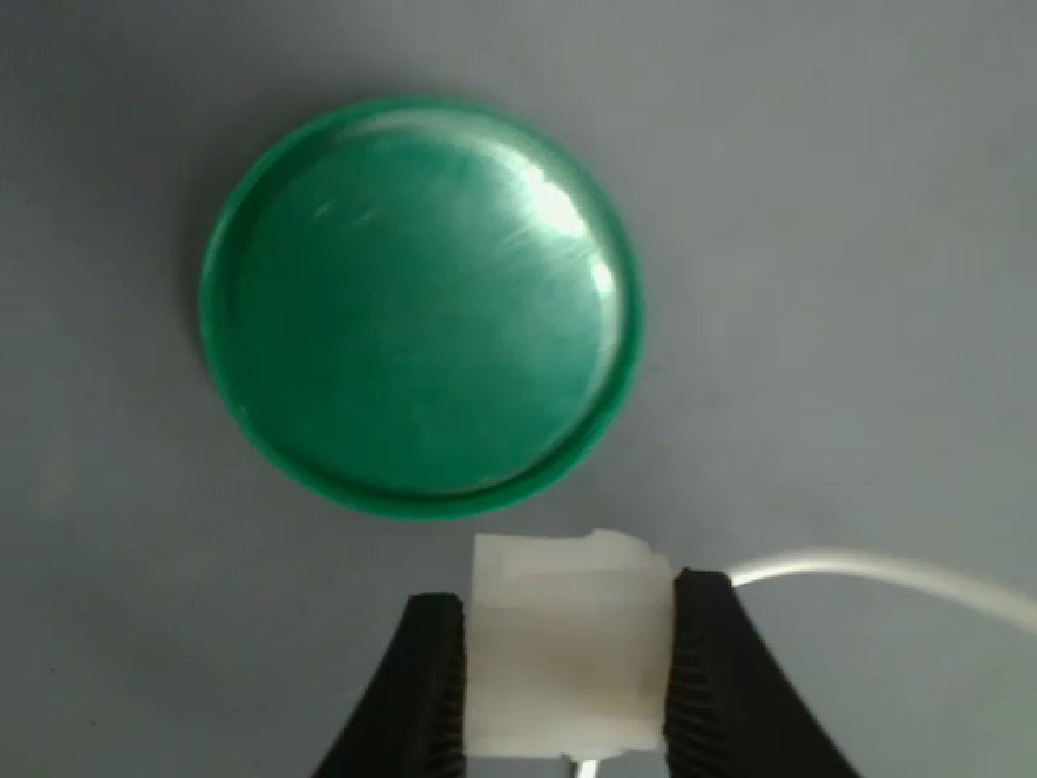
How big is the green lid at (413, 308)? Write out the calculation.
True size ≈ 8.3 cm
Edges: (201, 308), (637, 308)
Size in the image = 637 − 201 = 436 px
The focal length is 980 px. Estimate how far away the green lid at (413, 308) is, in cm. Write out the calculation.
Depth = focal length × true size ÷ size in the image = 980 × 8.3 ÷ 436 = 18.7 cm
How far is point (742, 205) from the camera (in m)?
0.191
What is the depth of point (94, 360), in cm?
19.6
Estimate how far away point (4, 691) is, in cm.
22.2
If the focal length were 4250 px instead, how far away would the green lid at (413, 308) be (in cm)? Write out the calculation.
Depth = focal length × true size ÷ size in the image = 4250 × 8.3 ÷ 436 = 80.9 cm
